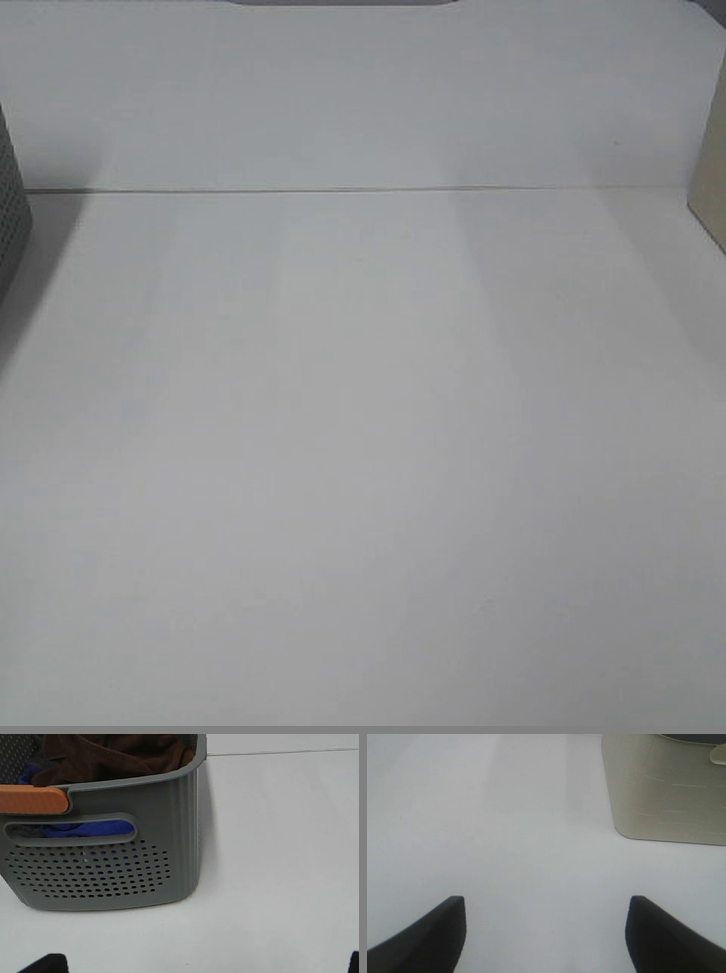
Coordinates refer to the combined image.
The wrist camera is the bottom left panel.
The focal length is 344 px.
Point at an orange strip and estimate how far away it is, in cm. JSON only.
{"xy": [24, 800], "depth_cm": 28.6}
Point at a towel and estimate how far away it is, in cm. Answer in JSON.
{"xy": [113, 755], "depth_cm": 42.8}
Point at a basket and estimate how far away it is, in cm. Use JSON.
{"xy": [106, 868], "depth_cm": 37.0}
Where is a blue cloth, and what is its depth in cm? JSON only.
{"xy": [91, 828], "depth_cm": 33.8}
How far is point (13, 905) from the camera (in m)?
0.449
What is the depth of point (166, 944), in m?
0.409
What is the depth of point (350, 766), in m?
0.656
